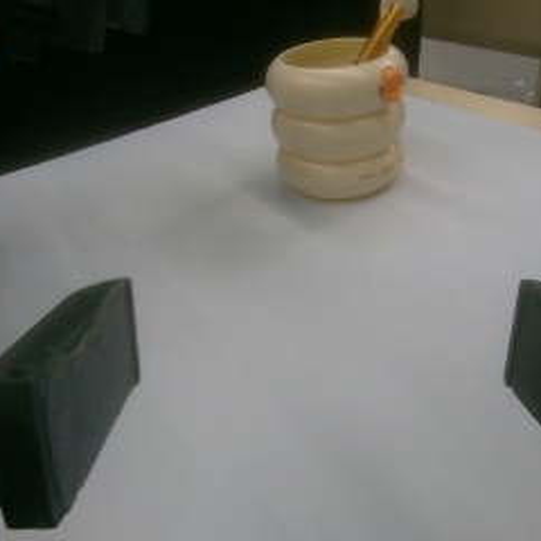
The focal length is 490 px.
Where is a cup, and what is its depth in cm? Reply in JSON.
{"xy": [339, 118], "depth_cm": 33.8}
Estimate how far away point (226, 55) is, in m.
0.584
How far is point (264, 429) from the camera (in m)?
0.229
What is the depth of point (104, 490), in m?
0.214
